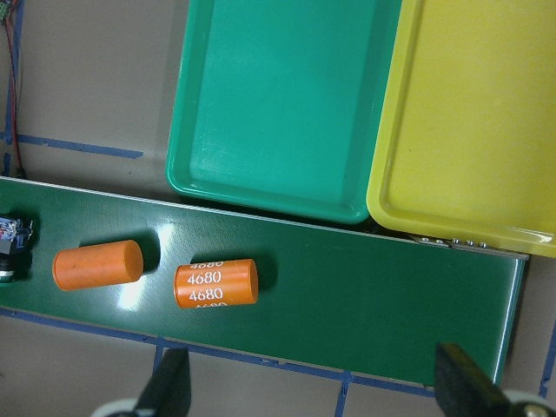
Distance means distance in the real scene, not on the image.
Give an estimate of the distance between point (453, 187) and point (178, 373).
430 millimetres

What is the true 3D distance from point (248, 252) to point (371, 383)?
Looks like 239 millimetres.

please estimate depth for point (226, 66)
Depth: 493 millimetres.

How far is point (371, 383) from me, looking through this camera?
About 509 millimetres from the camera.

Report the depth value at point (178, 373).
The depth is 130 millimetres.

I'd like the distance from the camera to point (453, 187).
Looks like 479 millimetres.

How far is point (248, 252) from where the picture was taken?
Estimated at 438 millimetres.

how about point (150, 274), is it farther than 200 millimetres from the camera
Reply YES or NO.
YES

